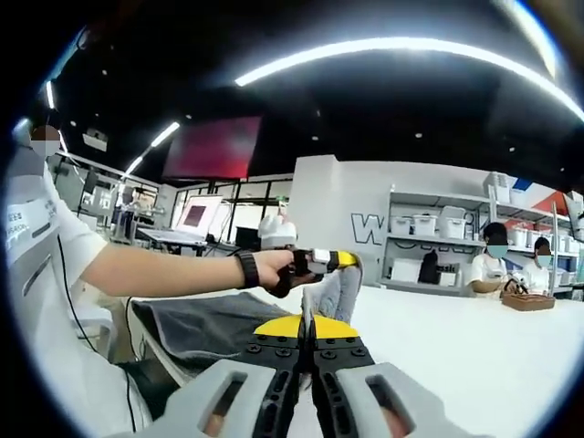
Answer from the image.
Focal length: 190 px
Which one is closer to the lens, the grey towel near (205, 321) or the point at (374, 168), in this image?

The grey towel near (205, 321).

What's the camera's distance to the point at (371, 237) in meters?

2.86 m.

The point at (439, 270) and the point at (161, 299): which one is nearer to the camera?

The point at (161, 299).

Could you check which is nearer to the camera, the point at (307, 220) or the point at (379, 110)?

The point at (379, 110).

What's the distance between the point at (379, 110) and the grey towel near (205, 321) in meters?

2.69 m.

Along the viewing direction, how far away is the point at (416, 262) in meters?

2.18 m.

